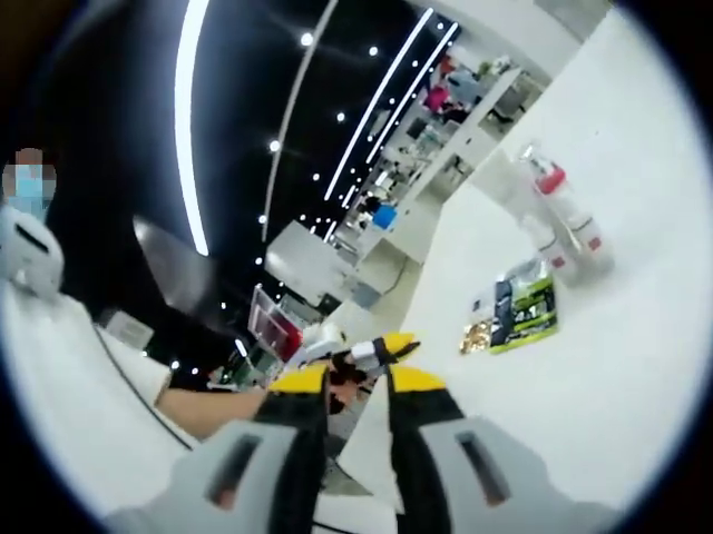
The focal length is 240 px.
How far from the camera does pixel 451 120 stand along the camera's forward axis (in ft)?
10.963

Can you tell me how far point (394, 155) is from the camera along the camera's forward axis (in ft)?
17.132

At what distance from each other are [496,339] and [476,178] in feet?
0.759

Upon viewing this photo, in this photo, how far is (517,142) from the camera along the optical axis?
1.957 feet

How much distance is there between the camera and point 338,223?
5.281 metres

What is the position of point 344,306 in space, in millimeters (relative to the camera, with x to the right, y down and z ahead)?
(-124, 398, 2179)

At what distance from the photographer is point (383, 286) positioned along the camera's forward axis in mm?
3941

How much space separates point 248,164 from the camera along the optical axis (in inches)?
110.20

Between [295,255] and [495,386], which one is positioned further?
[295,255]

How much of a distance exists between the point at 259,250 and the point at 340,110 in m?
3.328

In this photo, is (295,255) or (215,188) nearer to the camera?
(215,188)

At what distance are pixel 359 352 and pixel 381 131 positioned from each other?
20.315 ft

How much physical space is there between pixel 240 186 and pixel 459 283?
10.967 ft

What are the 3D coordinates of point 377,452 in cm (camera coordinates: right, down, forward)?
(3.7, 36.0, 33.7)

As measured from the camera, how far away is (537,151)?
0.546ft

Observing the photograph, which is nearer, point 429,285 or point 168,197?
point 429,285

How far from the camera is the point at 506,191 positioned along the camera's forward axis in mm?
215
